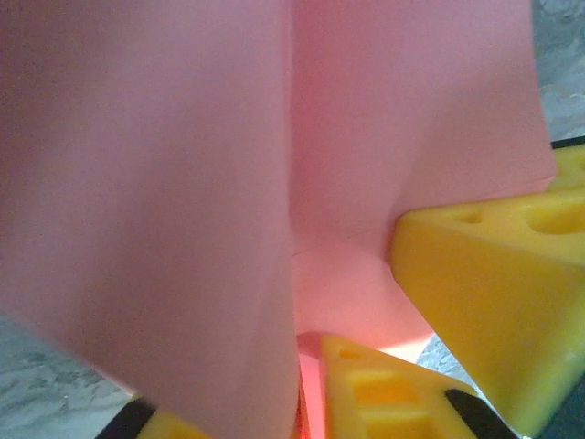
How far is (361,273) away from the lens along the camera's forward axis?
0.086 m

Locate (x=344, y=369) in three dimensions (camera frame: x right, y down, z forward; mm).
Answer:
(9, 30, 71)

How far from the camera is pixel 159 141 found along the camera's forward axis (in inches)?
2.31

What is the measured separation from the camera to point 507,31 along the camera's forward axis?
85 mm

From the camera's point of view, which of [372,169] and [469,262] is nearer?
[469,262]

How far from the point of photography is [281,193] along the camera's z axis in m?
0.072

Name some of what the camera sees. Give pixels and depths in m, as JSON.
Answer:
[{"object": "pink paper", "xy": [183, 183], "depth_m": 0.062}]

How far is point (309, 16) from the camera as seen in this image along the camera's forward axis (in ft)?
0.208

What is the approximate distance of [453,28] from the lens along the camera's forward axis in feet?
0.253

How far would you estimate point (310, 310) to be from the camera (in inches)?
3.29

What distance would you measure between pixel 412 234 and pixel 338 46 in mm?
41

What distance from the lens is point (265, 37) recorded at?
0.061 m

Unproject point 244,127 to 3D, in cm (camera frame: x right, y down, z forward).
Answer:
(-0.9, -1.6, 6.4)

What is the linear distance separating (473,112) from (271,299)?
2.52 inches

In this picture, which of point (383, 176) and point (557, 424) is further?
point (383, 176)

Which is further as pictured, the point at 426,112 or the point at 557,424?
the point at 426,112

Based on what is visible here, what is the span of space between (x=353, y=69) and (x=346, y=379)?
61 mm

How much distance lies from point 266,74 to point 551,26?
0.274ft
